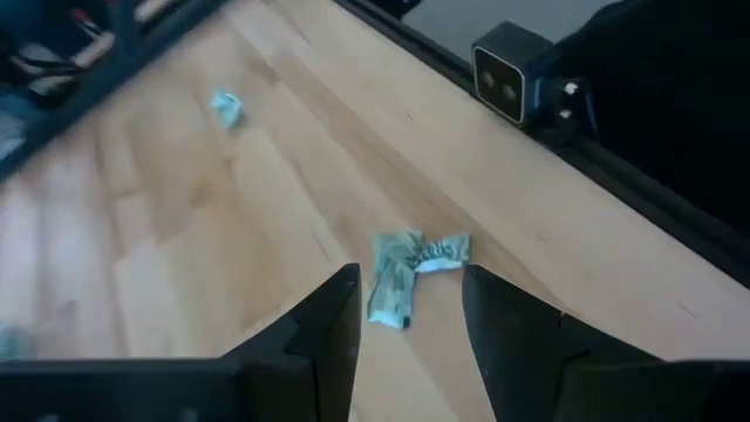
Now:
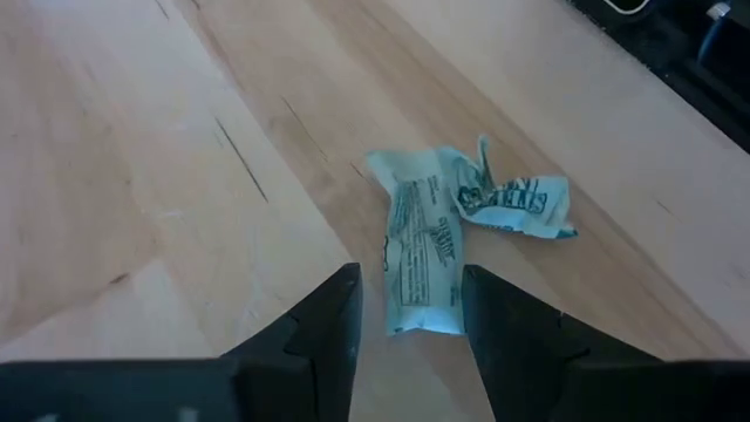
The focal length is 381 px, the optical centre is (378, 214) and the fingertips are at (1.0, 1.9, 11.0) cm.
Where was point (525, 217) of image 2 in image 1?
[443, 260]
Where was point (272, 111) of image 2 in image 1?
[334, 221]
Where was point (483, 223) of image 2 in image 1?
[424, 266]
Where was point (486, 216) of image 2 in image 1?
[423, 266]
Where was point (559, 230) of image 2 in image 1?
[462, 261]
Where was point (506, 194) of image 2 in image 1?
[429, 252]
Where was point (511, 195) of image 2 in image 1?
[432, 251]
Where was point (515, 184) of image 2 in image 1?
[430, 246]
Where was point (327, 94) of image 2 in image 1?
[358, 207]
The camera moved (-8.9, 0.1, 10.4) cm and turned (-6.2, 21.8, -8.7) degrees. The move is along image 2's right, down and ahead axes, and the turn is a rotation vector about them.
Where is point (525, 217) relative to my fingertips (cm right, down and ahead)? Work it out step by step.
Same point in image 1: (443, 260)
Lens distortion: small
Without the rotation = (443, 260) rotated by (6.2, -21.8, 8.7) degrees = (292, 217)
Shift in x = 292 - 525 = -233 px
Pixels from centre = 292 - 378 = -86 px
Depth = (focal length * move right - pixels from centre * move ahead) / shift = (381 * (-8.9) - (-86) * 10.4) / (-233) = (-3390.9 - (-894.4)) / (-233) = -2496.5 / (-233) = 10.7 cm
Right of the camera = (x - centre x) * depth / focal length = (525 - 378) * 10.7 / 381 = 4.1 cm
Down from the camera = (y - centre y) * depth / focal length = (217 - 214) * 10.7 / 381 = 0.1 cm
From the fingertips = (right, down, depth) - fingertips = (4.1, 0.1, 10.7) - (1.0, 1.9, 11.0) = (3.1, -1.8, -0.3) cm
Would closing now pinch that exact spot? maybe
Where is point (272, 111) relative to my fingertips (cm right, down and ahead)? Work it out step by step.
Same point in image 1: (334, 221)
Lens distortion: small
Without the rotation = (334, 221) rotated by (6.2, -21.8, 8.7) degrees = (175, 158)
Shift in x = 175 - 272 = -97 px
Pixels from centre = 175 - 378 = -203 px
Depth = (focal length * move right - pixels from centre * move ahead) / shift = (381 * (-8.9) - (-203) * 10.4) / (-97) = (-3390.9 - (-2111.2)) / (-97) = -1279.7 / (-97) = 13.2 cm
Right of the camera = (x - centre x) * depth / focal length = (272 - 378) * 13.2 / 381 = -3.7 cm
Down from the camera = (y - centre y) * depth / focal length = (111 - 214) * 13.2 / 381 = -3.6 cm
From the fingertips = (right, down, depth) - fingertips = (-3.7, -3.6, 13.2) - (1.0, 1.9, 11.0) = (-4.7, -5.5, 2.2) cm
Would closing now pinch that exact spot? no
